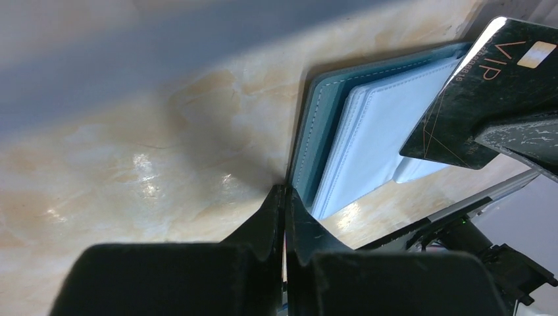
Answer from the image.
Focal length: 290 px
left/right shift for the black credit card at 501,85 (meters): right: 0.103
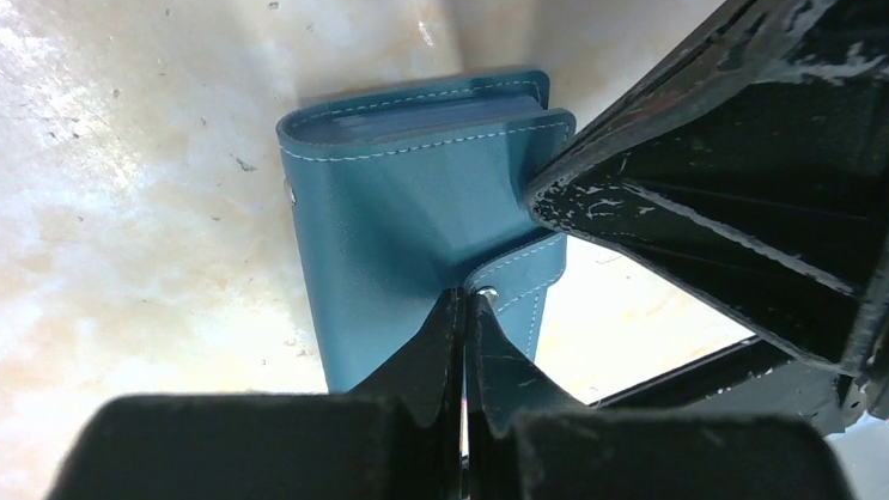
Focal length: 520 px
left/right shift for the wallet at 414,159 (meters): left: 0.012
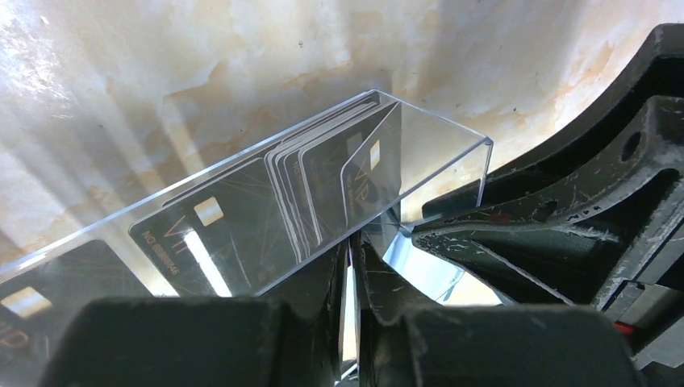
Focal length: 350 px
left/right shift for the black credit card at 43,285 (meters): left: 0.140
